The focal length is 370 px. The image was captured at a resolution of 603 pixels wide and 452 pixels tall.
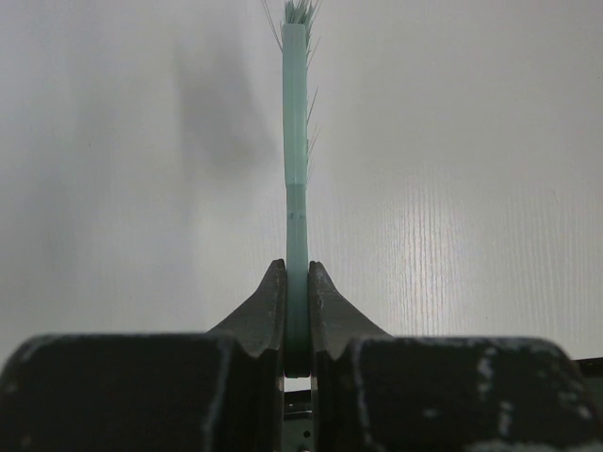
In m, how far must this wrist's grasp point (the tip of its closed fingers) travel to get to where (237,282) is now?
0.191

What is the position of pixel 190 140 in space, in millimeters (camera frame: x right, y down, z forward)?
(-100, -77, 321)

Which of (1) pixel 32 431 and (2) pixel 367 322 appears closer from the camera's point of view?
(1) pixel 32 431

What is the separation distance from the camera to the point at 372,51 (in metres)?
0.329

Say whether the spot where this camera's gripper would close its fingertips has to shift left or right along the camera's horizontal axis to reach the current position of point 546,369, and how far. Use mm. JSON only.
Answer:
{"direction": "right", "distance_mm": 25}

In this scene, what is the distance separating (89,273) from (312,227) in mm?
199

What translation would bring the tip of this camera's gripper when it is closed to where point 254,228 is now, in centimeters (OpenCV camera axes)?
(-4.2, -1.8, 17.8)

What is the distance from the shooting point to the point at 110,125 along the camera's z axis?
0.316 m

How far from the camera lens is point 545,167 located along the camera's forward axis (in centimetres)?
34.4

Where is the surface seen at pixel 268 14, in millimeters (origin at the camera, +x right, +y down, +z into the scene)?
(-31, -189, 321)

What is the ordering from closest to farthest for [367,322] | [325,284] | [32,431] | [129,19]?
1. [32,431]
2. [367,322]
3. [325,284]
4. [129,19]

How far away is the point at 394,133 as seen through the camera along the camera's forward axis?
33.3 cm

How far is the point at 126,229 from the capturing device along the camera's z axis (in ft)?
1.051

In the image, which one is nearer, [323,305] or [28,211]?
[323,305]

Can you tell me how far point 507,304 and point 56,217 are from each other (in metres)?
0.417

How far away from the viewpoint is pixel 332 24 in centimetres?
32.6

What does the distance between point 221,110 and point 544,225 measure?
31.7cm

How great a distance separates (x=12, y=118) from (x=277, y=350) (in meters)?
0.356

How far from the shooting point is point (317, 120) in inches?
12.91

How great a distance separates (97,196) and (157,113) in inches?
3.51

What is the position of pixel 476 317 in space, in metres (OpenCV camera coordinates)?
(0.162, 0.084, 0.345)

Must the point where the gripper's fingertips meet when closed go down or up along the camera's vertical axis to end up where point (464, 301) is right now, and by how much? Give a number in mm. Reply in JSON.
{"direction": "down", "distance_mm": 51}

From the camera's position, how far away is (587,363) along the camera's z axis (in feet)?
1.164

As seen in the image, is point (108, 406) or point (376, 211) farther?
point (376, 211)

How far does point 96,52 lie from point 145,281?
0.202 meters

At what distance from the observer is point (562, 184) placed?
1.135 feet

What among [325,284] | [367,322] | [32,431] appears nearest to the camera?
[32,431]
